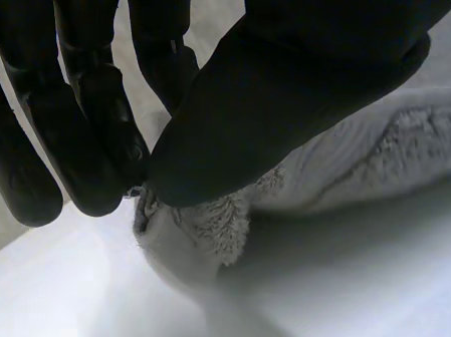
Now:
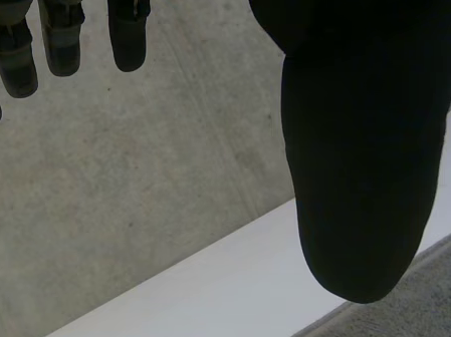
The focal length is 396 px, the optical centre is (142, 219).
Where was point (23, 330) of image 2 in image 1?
out of view
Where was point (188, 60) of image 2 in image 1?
out of view
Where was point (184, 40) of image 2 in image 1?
out of view
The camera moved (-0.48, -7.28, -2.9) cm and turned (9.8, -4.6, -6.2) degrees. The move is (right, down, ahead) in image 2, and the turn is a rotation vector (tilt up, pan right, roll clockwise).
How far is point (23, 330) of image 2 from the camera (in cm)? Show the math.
In image 1: out of view, so can't triangulate
Depth: about 67.2 cm
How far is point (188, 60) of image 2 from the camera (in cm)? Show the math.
In image 1: out of view, so can't triangulate
Depth: about 66.7 cm
